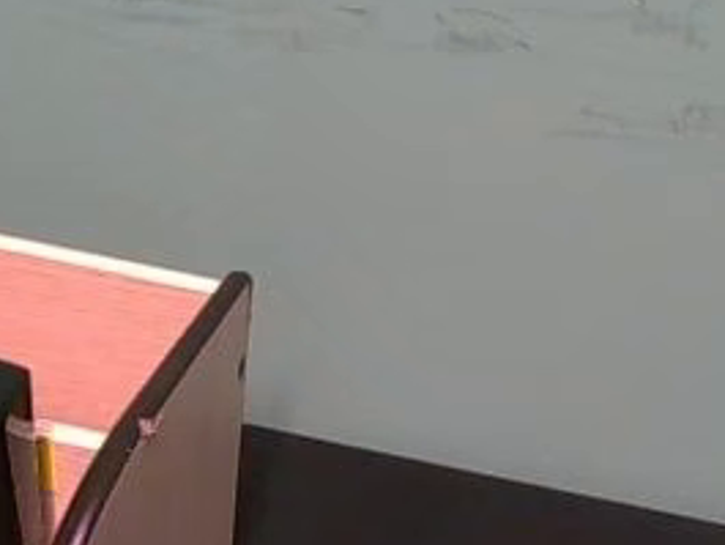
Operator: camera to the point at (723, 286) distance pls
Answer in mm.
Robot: about 399 mm
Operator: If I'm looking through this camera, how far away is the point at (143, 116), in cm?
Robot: about 42 cm
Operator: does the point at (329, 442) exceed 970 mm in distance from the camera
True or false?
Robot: false
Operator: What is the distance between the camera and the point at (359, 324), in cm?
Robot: about 44 cm
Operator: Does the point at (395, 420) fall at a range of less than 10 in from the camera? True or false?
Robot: false
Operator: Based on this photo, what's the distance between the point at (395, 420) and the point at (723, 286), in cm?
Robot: about 14 cm
